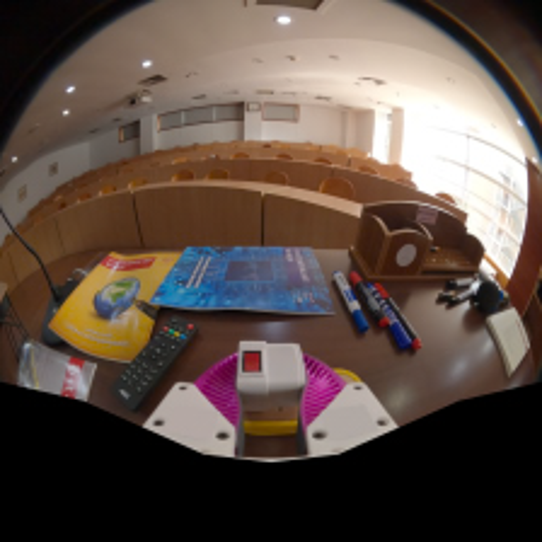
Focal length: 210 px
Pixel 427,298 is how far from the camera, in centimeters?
32
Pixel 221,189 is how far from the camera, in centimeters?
172
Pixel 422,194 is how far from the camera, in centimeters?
176
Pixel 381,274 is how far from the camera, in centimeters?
36
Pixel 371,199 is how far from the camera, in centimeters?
221
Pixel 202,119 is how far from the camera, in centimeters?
515
